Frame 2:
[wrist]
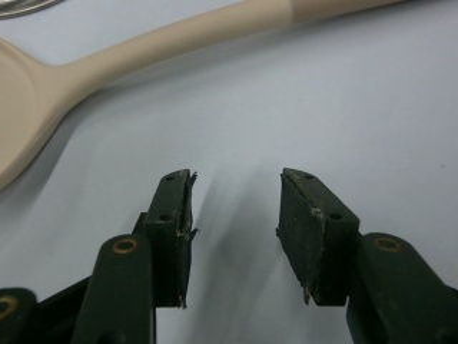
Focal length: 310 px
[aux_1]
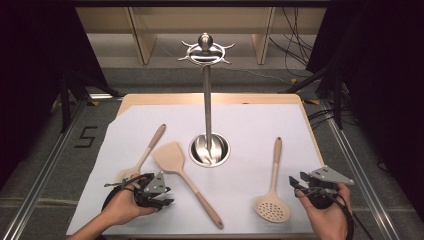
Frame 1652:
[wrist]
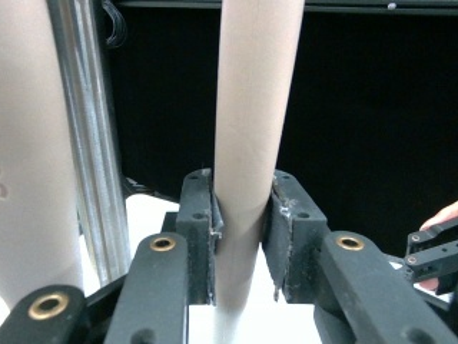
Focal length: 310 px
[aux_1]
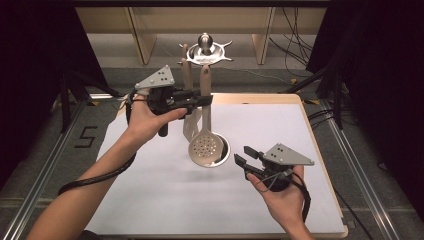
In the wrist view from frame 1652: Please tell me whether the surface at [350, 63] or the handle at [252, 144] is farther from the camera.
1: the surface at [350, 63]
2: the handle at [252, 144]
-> 1
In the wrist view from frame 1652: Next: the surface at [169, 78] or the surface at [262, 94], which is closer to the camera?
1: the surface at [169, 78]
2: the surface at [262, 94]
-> 2
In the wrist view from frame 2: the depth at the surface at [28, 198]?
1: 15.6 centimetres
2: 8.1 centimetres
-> 1
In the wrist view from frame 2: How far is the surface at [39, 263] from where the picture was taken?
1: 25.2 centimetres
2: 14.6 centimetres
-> 2
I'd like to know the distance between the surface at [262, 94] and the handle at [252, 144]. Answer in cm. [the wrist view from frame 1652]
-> 1.2 centimetres
